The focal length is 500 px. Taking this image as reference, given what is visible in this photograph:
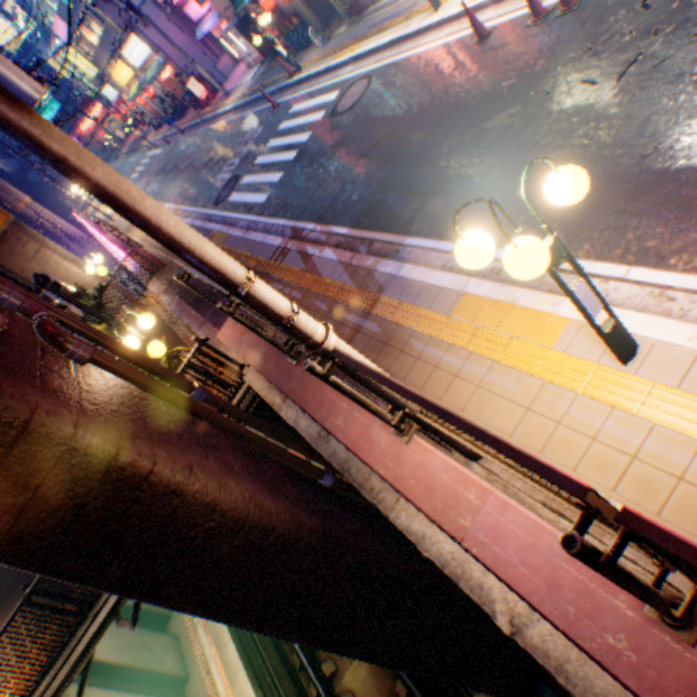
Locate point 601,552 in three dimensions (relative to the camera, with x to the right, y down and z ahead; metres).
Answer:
(1.02, 0.83, 2.19)

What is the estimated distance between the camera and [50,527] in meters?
4.17

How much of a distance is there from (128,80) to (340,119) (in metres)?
31.4

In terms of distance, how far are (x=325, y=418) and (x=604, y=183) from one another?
14.3ft

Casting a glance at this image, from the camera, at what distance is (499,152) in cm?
792

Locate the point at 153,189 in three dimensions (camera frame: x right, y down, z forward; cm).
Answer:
(-1191, -967, 2891)

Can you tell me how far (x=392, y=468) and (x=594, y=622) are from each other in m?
1.89

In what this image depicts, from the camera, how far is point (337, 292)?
8.61m

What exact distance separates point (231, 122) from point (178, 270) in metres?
11.0

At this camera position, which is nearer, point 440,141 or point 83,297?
point 440,141

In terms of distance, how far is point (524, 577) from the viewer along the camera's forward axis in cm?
341

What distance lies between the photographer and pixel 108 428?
175 inches

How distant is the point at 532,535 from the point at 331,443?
10.8 ft

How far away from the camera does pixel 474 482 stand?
3.98 metres

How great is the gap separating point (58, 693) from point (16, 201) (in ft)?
140

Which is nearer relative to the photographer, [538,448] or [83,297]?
[538,448]

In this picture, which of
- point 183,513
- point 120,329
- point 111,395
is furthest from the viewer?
point 120,329

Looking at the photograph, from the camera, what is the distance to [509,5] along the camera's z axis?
10068 mm

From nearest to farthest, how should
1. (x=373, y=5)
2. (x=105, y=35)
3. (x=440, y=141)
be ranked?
(x=440, y=141) → (x=373, y=5) → (x=105, y=35)

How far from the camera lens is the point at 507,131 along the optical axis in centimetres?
805

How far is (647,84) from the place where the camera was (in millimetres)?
6576

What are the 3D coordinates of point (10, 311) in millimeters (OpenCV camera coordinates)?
(-4157, -462, 5720)
